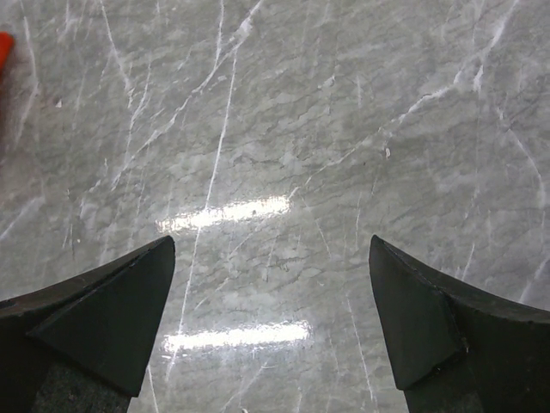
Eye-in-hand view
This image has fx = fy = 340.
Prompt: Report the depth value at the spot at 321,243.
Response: 29.5 centimeters.

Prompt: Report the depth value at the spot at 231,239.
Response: 31.7 centimeters.

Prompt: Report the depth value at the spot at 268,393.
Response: 29.8 centimeters.

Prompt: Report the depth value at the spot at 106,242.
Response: 35.2 centimeters.

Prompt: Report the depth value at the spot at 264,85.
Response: 32.0 centimeters.

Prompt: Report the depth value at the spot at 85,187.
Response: 36.4 centimeters.

